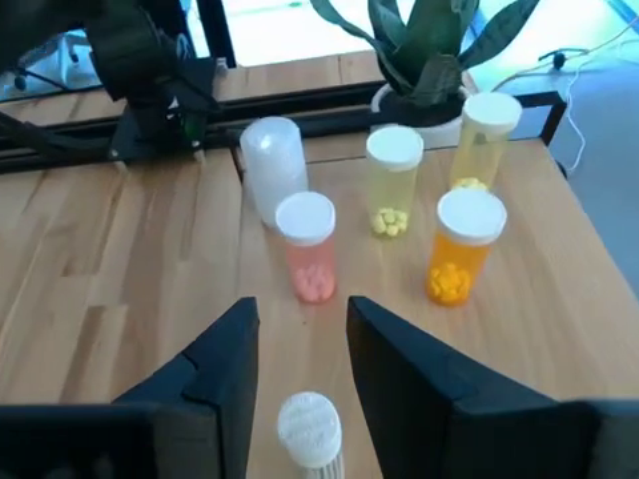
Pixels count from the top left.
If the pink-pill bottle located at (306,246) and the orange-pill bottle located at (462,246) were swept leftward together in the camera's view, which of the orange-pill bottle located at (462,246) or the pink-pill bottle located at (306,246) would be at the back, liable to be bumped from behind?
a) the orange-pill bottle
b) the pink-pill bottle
a)
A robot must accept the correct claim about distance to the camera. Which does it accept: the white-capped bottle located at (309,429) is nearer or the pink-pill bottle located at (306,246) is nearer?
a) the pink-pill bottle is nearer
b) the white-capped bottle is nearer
b)
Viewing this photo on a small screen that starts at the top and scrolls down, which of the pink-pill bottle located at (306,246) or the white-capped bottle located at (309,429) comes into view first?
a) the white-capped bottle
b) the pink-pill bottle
b)
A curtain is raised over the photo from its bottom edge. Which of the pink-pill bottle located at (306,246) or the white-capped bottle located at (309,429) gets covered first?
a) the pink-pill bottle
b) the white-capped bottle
b)
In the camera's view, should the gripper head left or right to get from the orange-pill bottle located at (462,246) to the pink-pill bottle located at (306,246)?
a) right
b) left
b)
